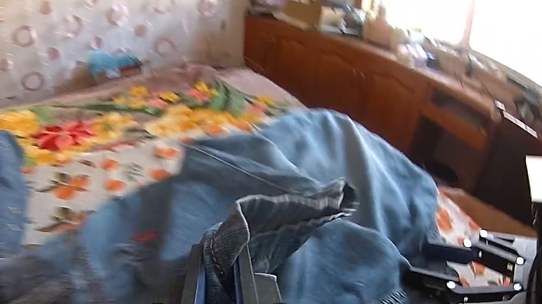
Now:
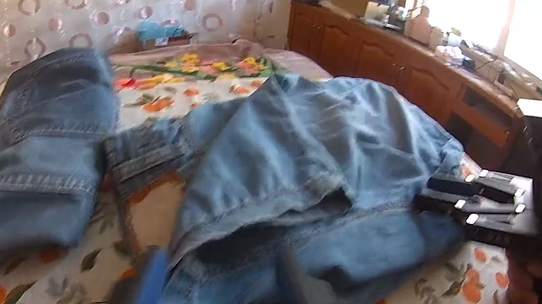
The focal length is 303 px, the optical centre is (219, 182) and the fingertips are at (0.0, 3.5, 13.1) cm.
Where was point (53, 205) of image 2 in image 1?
out of view
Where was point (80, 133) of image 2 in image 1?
out of view
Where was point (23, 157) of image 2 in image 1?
out of view
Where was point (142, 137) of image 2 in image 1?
[33, 265]
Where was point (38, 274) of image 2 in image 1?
out of view
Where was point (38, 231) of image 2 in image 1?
out of view
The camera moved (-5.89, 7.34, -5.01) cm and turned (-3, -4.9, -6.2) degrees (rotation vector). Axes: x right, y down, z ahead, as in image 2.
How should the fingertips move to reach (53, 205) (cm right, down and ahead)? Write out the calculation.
Match in image 1: out of view, so can't triangulate
Estimated depth: about 18.6 cm
Right of the camera: about -11.5 cm
Down from the camera: about 1.6 cm
From the fingertips = (right, down, depth) - fingertips = (-11.5, 1.6, 18.6) - (0.0, 3.5, 13.1) = (-11.5, -1.9, 5.5) cm
Between the fingers? no
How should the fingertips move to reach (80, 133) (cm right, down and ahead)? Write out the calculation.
Match in image 1: out of view, so can't triangulate
Estimated depth: about 23.8 cm
Right of the camera: about -12.0 cm
Down from the camera: about -4.2 cm
From the fingertips = (right, down, depth) - fingertips = (-12.0, -4.2, 23.8) - (0.0, 3.5, 13.1) = (-12.0, -7.7, 10.7) cm
Between the fingers? no
